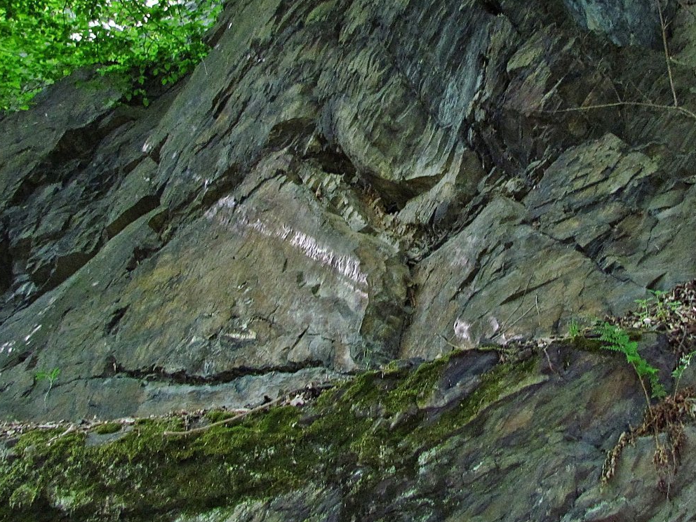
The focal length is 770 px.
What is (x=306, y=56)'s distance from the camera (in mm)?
11604

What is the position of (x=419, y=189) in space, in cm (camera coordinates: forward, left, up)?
(1000, -96, 93)

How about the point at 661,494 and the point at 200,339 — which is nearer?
the point at 661,494

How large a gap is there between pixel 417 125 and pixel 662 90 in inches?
134

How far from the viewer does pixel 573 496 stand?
16.8ft

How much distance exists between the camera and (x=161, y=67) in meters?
15.5

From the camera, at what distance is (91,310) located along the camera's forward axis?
11.1 meters

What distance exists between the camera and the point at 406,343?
27.3 ft

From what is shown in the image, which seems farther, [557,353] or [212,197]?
[212,197]

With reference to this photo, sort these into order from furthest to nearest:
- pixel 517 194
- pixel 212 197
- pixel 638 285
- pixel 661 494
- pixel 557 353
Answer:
pixel 212 197 > pixel 517 194 > pixel 638 285 > pixel 557 353 > pixel 661 494

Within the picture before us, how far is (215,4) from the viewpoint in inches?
613

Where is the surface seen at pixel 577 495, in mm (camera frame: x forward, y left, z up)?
(5118, -1560, -1588)

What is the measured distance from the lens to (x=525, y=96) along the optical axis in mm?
9879

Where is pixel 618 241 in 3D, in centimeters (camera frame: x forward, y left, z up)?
(812, -297, 22)

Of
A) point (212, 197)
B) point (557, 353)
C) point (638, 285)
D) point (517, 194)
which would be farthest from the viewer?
point (212, 197)

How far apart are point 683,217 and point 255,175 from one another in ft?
18.9

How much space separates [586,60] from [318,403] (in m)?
6.32

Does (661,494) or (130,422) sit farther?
(130,422)

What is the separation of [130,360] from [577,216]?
554cm

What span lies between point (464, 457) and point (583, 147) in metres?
5.30

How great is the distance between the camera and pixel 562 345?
19.1 ft

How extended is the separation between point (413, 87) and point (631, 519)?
7100mm

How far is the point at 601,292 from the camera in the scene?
24.3 ft
